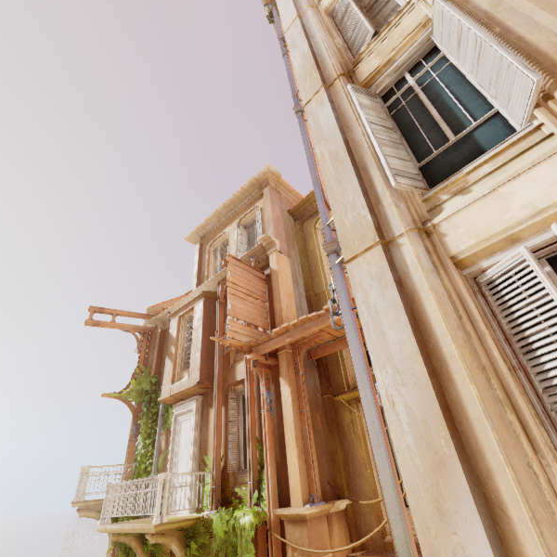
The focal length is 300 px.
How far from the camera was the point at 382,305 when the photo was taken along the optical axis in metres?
3.10

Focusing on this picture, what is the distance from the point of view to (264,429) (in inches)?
326

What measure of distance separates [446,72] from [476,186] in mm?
2224

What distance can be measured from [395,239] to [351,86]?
10.0ft

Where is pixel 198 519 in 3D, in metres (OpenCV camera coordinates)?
(-2.27, 6.80, 8.23)

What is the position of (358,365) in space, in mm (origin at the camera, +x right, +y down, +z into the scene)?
(899, 979, 3291)

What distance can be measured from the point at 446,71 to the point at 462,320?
3.72 m

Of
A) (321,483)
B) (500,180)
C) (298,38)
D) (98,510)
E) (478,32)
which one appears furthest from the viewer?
(98,510)

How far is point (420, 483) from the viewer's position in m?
2.31

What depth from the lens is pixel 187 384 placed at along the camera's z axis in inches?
448

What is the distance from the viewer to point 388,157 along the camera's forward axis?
3844mm

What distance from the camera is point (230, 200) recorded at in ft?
47.6

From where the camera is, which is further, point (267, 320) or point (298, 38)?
point (267, 320)

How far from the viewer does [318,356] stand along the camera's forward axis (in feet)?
31.4

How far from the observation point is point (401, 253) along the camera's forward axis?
129 inches

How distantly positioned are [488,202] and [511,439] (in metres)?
2.11

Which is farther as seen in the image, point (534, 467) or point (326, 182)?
point (326, 182)

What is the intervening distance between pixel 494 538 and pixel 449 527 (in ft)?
0.87

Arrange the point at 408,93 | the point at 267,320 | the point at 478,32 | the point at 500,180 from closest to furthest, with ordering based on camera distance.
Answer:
the point at 500,180 → the point at 478,32 → the point at 408,93 → the point at 267,320

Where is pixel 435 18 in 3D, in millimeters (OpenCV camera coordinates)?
(2211, -3653, 4235)

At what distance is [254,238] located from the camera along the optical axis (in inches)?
537

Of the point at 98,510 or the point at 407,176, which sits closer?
the point at 407,176

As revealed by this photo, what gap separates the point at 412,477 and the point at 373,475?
671 cm
